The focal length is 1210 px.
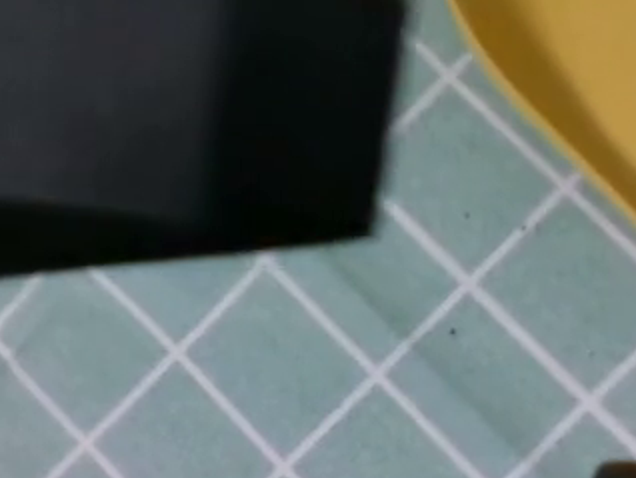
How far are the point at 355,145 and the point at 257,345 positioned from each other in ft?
0.921

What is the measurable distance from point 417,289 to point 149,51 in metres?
0.280

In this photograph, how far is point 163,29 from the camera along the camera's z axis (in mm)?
83

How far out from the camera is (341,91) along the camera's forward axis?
88mm

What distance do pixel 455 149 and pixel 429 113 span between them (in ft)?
0.044

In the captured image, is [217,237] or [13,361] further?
[13,361]

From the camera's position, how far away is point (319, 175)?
3.57 inches

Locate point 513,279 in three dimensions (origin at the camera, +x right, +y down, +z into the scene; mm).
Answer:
(57, 12, 354)

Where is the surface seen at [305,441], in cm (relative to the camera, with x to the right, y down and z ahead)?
(-0.4, 6.0, 36.2)

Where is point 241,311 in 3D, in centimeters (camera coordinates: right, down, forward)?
(-2.3, 2.2, 36.9)

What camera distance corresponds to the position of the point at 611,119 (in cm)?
34.9

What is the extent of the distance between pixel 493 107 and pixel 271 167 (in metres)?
0.277

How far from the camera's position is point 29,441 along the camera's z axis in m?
0.379

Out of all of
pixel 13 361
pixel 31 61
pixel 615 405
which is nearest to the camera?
pixel 31 61

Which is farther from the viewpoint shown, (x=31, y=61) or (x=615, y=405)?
(x=615, y=405)

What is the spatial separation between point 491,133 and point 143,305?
0.119 m

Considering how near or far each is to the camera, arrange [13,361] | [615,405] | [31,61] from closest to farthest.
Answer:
[31,61], [615,405], [13,361]

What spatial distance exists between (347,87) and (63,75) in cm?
2.0

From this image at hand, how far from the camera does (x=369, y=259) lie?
14.28 inches

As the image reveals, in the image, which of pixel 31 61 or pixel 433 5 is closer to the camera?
pixel 31 61

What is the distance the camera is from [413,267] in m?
0.360

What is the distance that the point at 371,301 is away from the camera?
36.2 cm

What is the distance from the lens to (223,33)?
8.3cm
